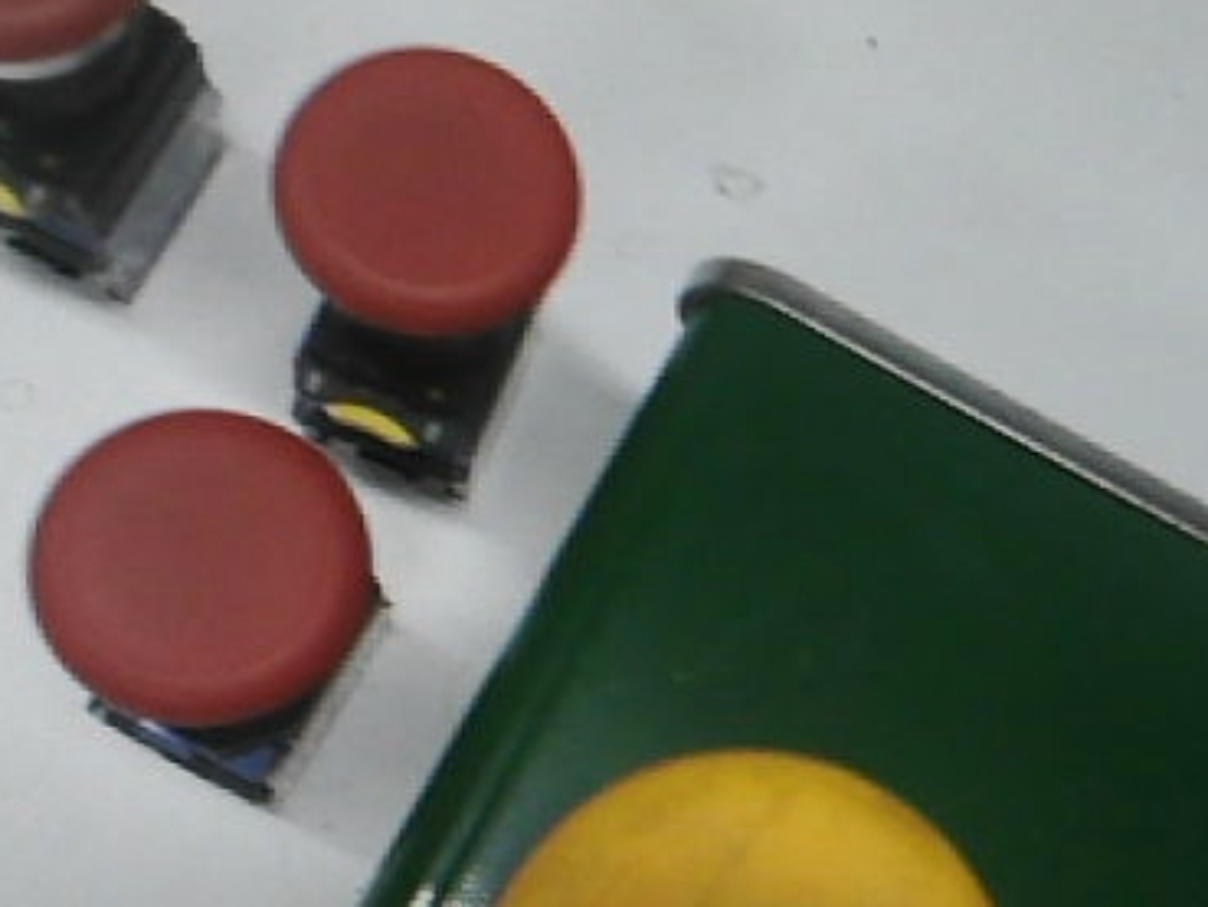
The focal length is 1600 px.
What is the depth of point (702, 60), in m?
0.295
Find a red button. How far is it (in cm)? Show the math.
Location: (423, 175)
Edges: (276, 193), (577, 193)
Span in the image = 577 − 276 = 301 px
Actual span ≈ 3.7 cm
Depth = focal length × actual span / span in the image = 1600 × 3.7 / 301 = 19.7 cm
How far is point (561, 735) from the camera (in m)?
0.196
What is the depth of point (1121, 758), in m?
0.211
